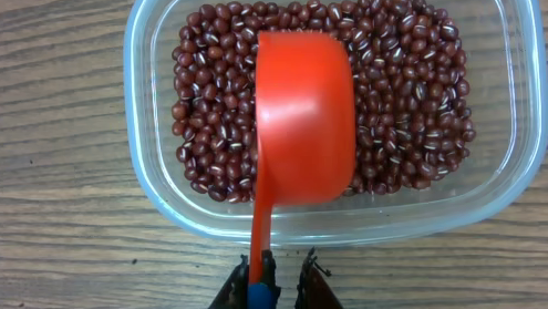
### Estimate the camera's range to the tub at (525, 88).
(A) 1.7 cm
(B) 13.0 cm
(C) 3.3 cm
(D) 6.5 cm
(B)

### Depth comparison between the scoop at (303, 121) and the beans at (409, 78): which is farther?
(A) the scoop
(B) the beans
(B)

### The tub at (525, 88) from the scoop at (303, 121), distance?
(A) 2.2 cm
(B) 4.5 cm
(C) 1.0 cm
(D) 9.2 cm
(D)

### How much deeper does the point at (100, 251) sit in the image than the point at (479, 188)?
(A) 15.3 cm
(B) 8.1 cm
(B)

